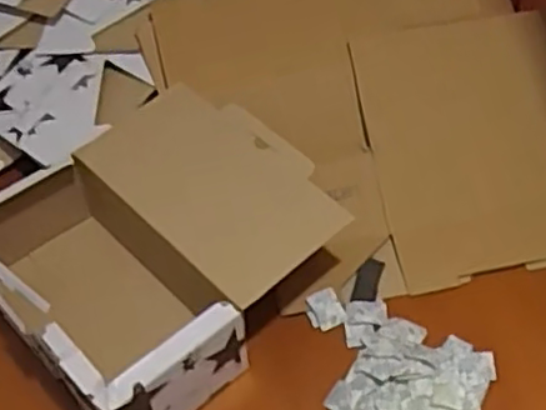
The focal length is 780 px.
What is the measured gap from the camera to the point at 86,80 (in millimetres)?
964

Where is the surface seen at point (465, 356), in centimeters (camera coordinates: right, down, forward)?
(19.1, 15.1, 74.6)

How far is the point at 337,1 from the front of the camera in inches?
38.27

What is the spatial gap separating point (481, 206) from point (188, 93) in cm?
36.3

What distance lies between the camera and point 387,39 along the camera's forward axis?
3.137 feet

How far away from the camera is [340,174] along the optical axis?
890 mm

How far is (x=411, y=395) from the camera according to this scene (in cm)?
72.3

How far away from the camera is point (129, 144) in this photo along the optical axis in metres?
0.873

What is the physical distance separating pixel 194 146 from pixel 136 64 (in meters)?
0.183

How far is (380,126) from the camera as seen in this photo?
36.39 inches

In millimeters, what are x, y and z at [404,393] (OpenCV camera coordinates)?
(127, 181, 726)

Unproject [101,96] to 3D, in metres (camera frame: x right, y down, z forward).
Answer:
(-0.199, -0.125, 0.950)

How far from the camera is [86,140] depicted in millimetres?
925

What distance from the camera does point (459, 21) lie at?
0.954 meters
